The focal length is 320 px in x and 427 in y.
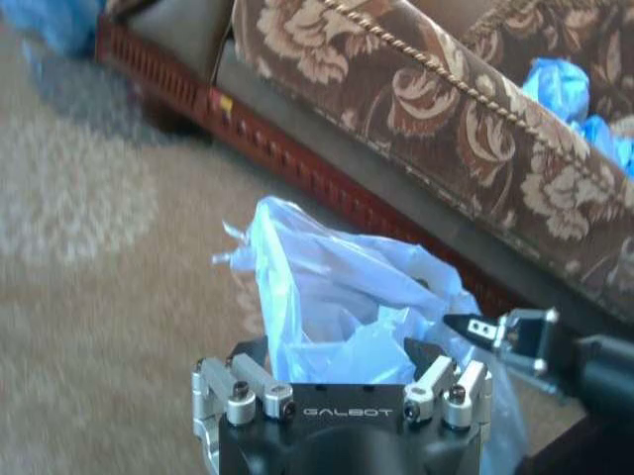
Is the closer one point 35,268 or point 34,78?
point 35,268

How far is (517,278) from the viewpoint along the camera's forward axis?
0.880m

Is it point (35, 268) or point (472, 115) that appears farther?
point (472, 115)

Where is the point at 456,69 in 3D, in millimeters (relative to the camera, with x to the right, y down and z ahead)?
(269, -256, 646)

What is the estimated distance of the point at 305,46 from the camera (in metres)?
0.631

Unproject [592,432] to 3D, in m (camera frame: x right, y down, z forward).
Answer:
(0.476, 0.255, 0.564)

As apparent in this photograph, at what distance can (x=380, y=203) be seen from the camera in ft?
2.743

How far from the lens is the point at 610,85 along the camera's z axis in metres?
1.189

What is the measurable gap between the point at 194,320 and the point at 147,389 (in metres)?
0.123

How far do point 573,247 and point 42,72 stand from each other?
127.1 centimetres

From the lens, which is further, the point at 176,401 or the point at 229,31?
the point at 229,31

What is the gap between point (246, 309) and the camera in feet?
2.082

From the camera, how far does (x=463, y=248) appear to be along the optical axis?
2.829 feet

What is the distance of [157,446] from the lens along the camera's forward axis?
42.2cm

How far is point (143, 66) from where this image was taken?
0.748 meters

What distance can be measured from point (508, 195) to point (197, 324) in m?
0.664

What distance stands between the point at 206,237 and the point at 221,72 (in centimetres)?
29.6

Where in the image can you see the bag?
(327, 307)
